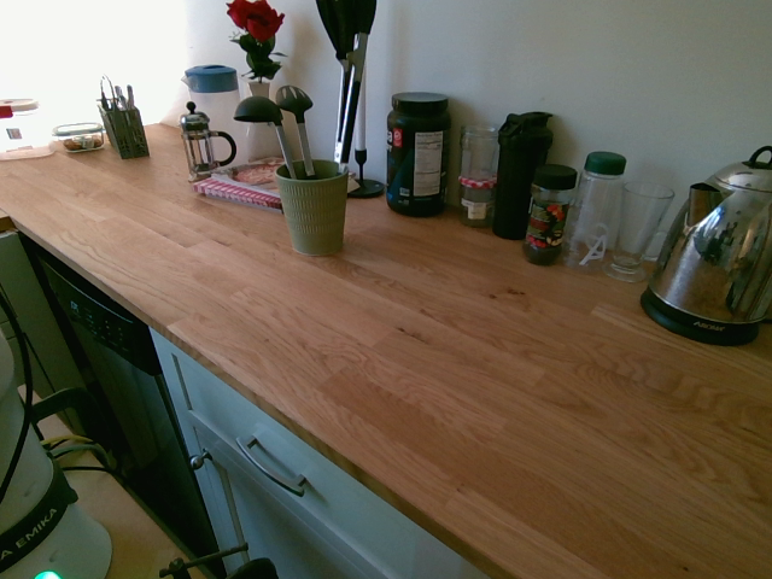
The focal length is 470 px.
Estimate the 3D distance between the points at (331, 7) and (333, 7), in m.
0.005
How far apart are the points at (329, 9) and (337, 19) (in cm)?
1.7
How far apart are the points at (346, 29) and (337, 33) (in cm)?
1.6
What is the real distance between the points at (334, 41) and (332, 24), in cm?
2.5
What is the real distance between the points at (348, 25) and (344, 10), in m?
0.026
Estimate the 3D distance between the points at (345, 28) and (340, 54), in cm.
4.2
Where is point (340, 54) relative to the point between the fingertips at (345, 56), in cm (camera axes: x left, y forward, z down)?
0.7, -0.9, 0.2
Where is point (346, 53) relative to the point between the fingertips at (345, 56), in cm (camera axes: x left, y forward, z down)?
-0.3, -1.1, 0.2
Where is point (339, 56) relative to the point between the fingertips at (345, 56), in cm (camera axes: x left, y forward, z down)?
0.9, -0.7, 0.4
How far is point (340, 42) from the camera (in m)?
0.731
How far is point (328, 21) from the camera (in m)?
0.715
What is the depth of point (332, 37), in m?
0.733
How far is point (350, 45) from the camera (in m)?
0.745
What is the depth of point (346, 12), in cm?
70.1
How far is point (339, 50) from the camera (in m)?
0.743
